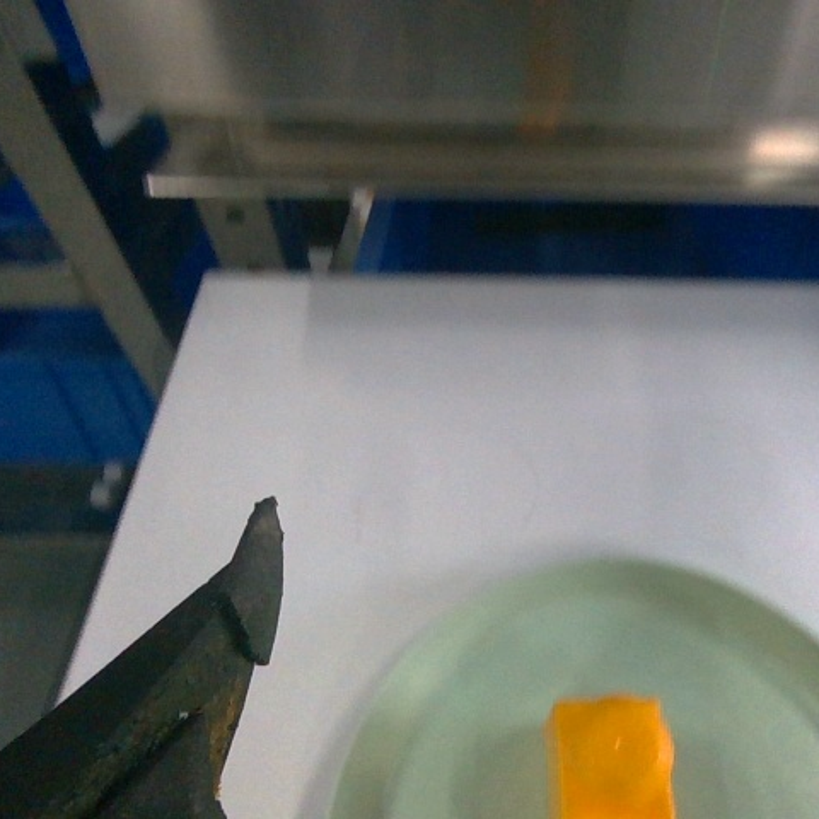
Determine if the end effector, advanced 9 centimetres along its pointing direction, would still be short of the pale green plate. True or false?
false

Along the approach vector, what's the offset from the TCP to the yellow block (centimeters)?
around 3.2 centimetres

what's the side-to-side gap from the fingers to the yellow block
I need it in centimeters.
right: 2.2 centimetres

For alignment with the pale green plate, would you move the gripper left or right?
left

